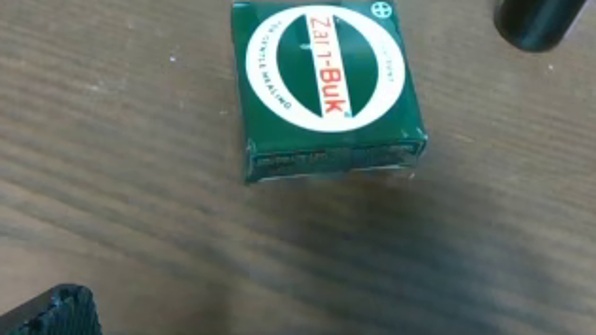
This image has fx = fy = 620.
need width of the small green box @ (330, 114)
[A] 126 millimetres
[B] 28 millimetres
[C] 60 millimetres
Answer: C
